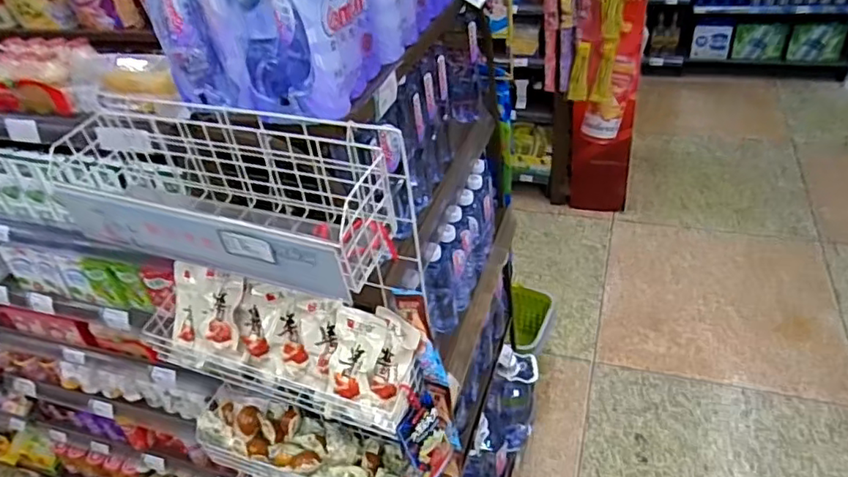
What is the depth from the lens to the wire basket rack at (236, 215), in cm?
66.0
